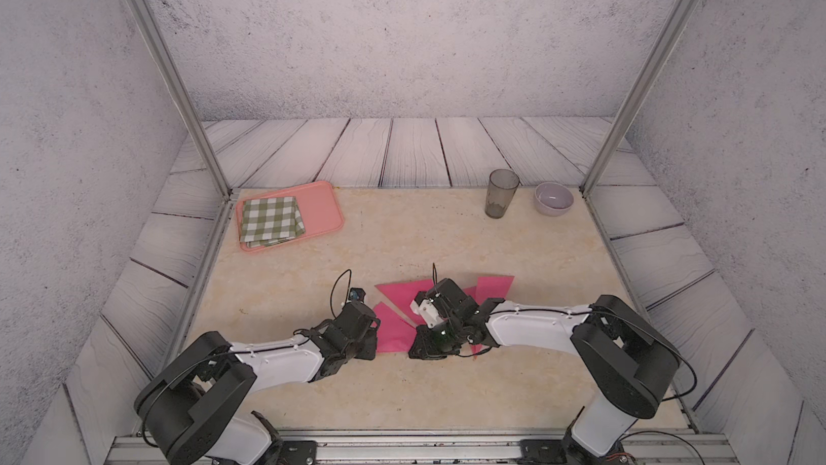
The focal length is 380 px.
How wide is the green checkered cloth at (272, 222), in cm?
18.3
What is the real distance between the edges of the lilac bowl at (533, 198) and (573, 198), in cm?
11.8
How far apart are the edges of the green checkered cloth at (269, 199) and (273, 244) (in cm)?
16.7
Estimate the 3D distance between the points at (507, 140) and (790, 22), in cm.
60.0
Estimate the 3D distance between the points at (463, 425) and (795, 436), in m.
0.55
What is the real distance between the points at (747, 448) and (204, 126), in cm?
144.1
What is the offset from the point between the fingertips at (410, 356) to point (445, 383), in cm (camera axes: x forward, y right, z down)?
-1.9, 7.7, 5.2
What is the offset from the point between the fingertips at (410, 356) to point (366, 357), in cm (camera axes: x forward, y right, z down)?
-5.7, -9.6, -2.0
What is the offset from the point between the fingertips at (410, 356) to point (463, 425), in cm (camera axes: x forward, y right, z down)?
-7.4, 10.6, 11.6
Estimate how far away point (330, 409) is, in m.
0.82
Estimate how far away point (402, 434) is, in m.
0.80
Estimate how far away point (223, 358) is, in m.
0.49
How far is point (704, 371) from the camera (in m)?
0.82
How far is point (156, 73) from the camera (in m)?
0.93
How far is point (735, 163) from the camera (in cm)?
74.1
